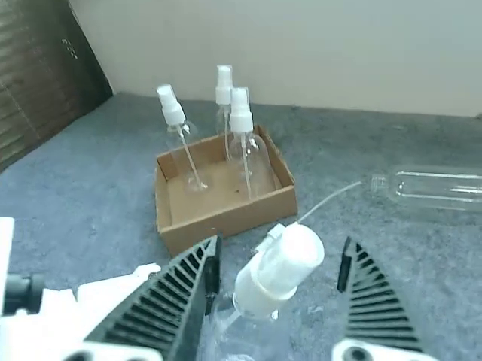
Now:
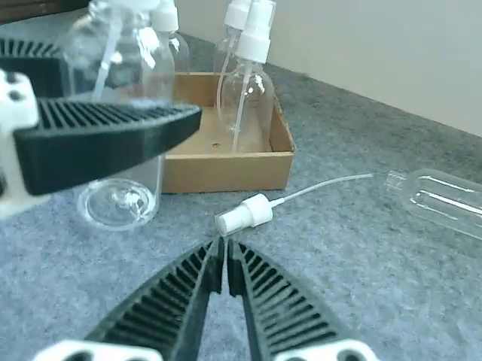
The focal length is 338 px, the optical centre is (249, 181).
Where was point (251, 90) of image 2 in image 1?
[249, 151]
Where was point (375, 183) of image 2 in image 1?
[366, 186]
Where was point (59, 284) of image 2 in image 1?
hidden
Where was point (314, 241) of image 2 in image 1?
[327, 248]
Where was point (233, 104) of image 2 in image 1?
[239, 164]
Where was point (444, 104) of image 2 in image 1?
[410, 99]
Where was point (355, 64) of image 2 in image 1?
[328, 88]
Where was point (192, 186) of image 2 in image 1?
[227, 231]
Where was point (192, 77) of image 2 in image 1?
[203, 144]
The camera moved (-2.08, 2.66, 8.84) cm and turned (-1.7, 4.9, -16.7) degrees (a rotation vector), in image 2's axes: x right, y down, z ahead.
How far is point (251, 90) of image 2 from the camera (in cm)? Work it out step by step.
Same point in image 1: (249, 151)
Lens distortion: small
Corrected for the turn = (249, 151) rotated by (1.7, -4.9, 16.7) degrees = (231, 138)
Shift in y = 138 - 90 = 48 px
Pixels from centre = 138 - 181 = -43 px
Depth = (focal length * move down - pixels from centre * move ahead) / shift = (338 * 2.66 - (-43) * 8.84) / 48 = (899.08 - (-380.12)) / 48 = 1279.2 / 48 = 26.7 cm
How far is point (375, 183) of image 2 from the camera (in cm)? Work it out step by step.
Same point in image 1: (366, 186)
Lens distortion: small
Corrected for the turn = (366, 186) rotated by (1.7, -4.9, 16.7) degrees = (330, 205)
Shift in x = 330 - 375 = -45 px
Pixels from centre = 330 - 249 = 81 px
Depth = (focal length * move right - pixels from centre * move ahead) / shift = (338 * (-2.08) - 81 * 8.84) / (-45) = (-703.04 - 716.04) / (-45) = -1419.08 / (-45) = 31.5 cm
